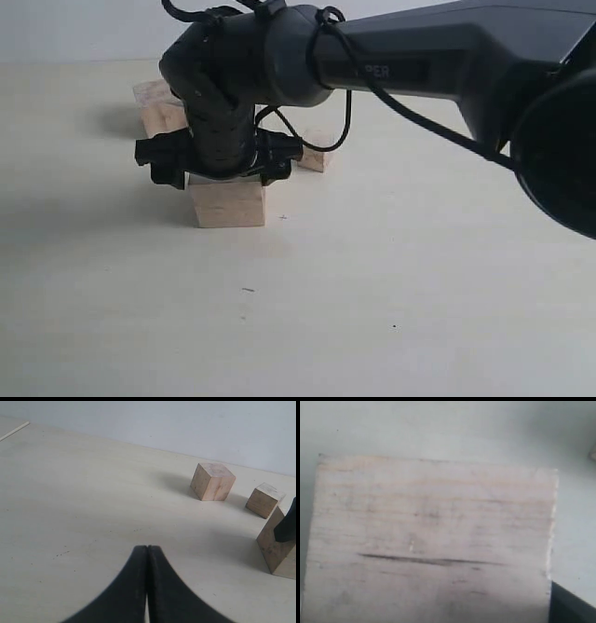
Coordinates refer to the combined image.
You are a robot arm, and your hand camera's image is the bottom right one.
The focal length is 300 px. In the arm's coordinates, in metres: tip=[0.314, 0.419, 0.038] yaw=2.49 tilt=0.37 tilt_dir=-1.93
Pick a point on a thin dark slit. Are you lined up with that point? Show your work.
Thin dark slit: pixel (429, 560)
Where the gripper would land: (408, 591)
Gap right in the picture ≈ 0.008 m
Gap up in the picture ≈ 0.016 m
Picture right, in the arm's axes = (cos(yaw), sin(yaw)) = (cos(2.49), sin(2.49)) = (-0.795, 0.606)
Picture up, in the arm's axes = (-sin(yaw), cos(yaw)) = (-0.606, -0.795)
Move = gap right × picture right + gap up × picture up = 0.008 × (-0.795, 0.606) + 0.016 × (-0.606, -0.795) = (-0.016, -0.008) m
Target = tip + move = (0.314, 0.419) + (-0.016, -0.008) = (0.298, 0.411) m
Length of the move = √((-0.016)² + (-0.008)²) = 0.018 m
Lined up (within 0.02 m)? 0.018 < 0.02, so yes
